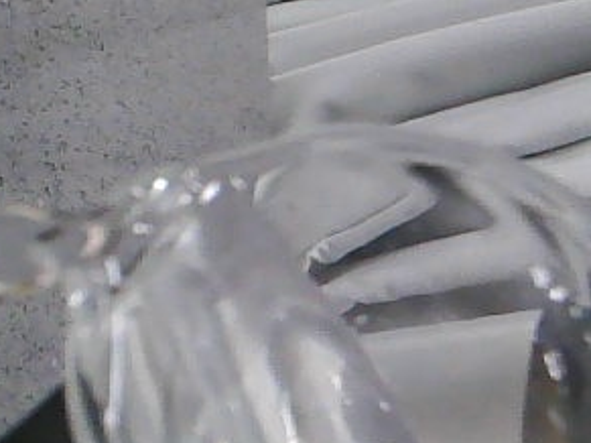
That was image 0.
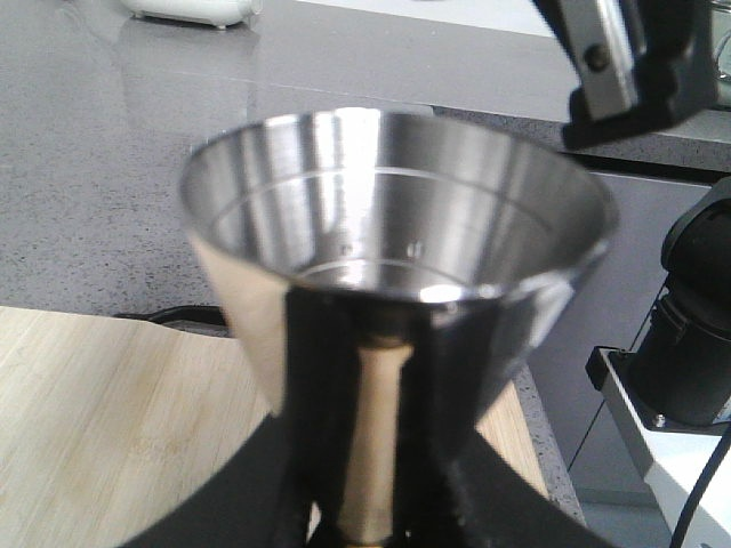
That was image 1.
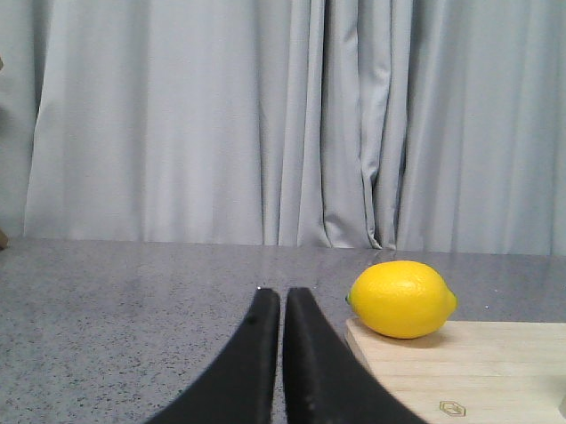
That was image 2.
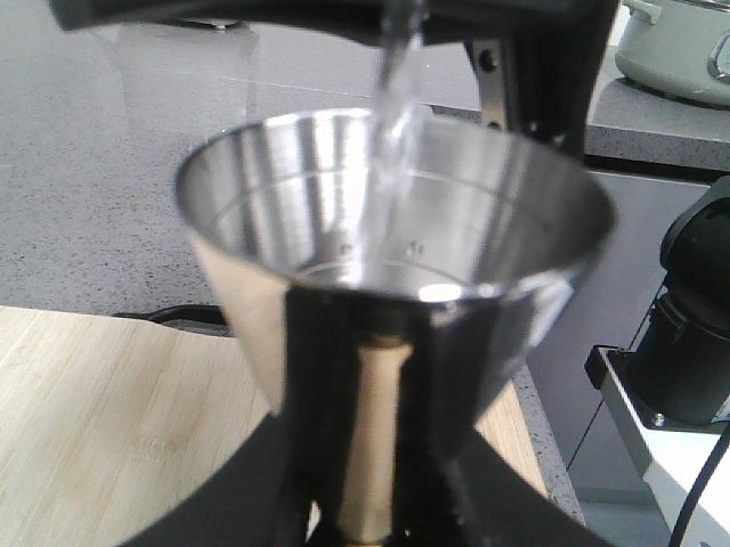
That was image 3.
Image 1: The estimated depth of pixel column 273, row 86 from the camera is 66.3 cm.
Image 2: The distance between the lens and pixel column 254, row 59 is 68.4 cm.
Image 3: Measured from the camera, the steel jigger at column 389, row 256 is 13.2 cm away.
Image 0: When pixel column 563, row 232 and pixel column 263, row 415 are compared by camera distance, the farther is pixel column 563, row 232.
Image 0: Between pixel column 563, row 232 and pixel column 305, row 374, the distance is 3.7 cm.
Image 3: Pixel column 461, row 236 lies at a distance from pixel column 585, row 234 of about 3.3 cm.
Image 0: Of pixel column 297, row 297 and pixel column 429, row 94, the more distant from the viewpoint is pixel column 429, row 94.
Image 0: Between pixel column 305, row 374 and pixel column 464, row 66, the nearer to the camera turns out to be pixel column 305, row 374.
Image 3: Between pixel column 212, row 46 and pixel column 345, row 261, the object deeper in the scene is pixel column 212, row 46.
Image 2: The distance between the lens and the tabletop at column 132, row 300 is 47.7 cm.
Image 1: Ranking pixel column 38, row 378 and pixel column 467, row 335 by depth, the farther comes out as pixel column 38, row 378.
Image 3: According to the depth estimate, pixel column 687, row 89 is 79.6 cm from the camera.
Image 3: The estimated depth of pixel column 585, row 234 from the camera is 9.4 cm.
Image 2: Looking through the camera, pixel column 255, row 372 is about 7.5 cm away.
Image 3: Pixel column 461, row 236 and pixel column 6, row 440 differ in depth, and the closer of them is pixel column 461, row 236.
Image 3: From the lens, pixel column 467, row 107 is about 69.2 cm away.
